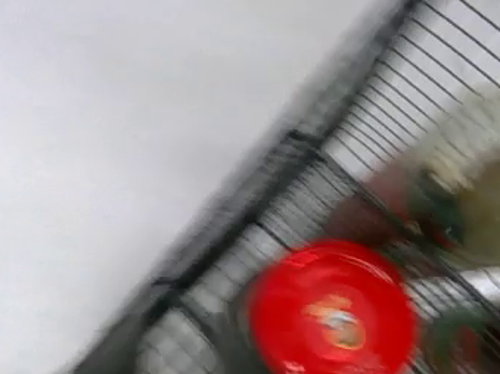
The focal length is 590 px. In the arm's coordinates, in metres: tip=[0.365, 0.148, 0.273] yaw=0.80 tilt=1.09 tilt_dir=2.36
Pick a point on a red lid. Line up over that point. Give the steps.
Red lid: pixel (334, 321)
Spot straight below the gripper: (192, 358)
Error right in the picture ~ 0.057 m
Error up in the picture ~ 0.008 m
Picture right, in the arm's axes = (cos(yaw), sin(yaw)) = (cos(0.80), sin(0.80)) = (0.697, 0.717)
Picture up, in the arm's axes = (-sin(yaw), cos(yaw)) = (-0.717, 0.697)
Move = error right * picture right + error up * picture up = 0.057 * (0.697, 0.717) + 0.008 * (-0.717, 0.697) = (0.034, 0.046) m
Goal = tip + move = (0.365, 0.148) + (0.034, 0.046) = (0.399, 0.194) m
Length of the move = sqrt(0.034**2 + 0.046**2) = 0.057 m
Lined up before moving (within 0.02 m)? 0.057 >= 0.02, so no
